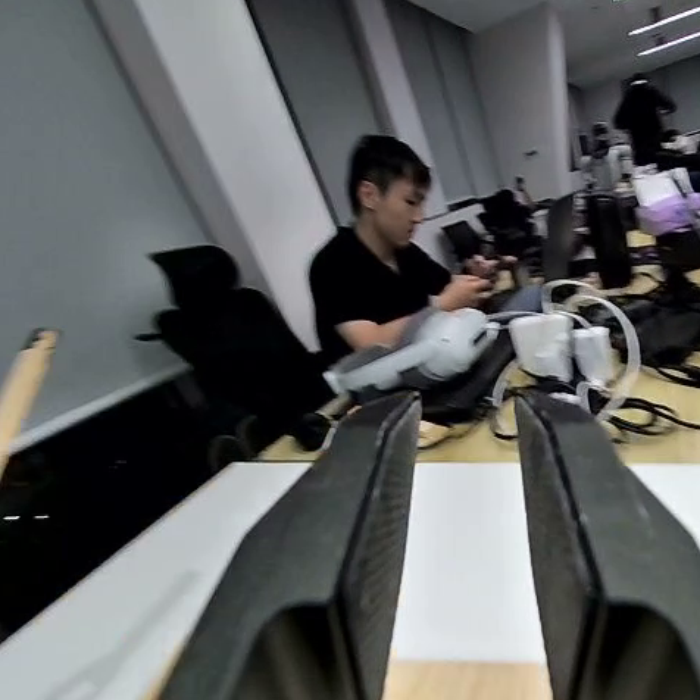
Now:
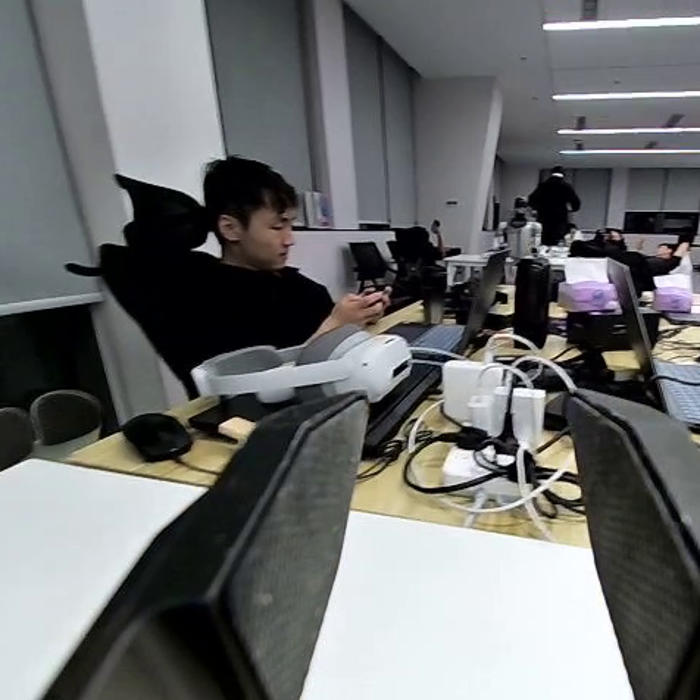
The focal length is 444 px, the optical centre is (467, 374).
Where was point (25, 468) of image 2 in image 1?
[228, 470]
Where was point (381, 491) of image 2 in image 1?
[475, 444]
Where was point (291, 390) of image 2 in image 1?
[397, 375]
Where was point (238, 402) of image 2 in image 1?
[364, 393]
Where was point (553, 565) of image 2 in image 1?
hidden
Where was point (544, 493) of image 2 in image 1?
[611, 421]
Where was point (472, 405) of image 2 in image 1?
[541, 355]
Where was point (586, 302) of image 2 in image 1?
[668, 221]
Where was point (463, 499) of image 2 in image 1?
hidden
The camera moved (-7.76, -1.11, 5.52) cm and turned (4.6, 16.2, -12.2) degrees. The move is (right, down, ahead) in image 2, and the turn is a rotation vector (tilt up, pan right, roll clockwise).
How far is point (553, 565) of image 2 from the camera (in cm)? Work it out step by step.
Match in image 1: hidden, so can't triangulate
Depth by eye: about 37.0 cm
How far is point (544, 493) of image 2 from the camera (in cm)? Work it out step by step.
Match in image 1: (611, 421)
Lens distortion: small
With the camera's turn undone = (611, 421) rotated by (-4.6, -16.2, 12.2) degrees = (466, 470)
Disparity in x = 466 - 544 = -78 px
Pixels from centre = 466 - 467 = -1 px
Depth = (focal length * move right - pixels from centre * move ahead) / disparity = (444 * (-7.76) - (-1) * 5.52) / (-78) = (-3445.44 - (-5.52)) / (-78) = -3439.92 / (-78) = 44.1 cm
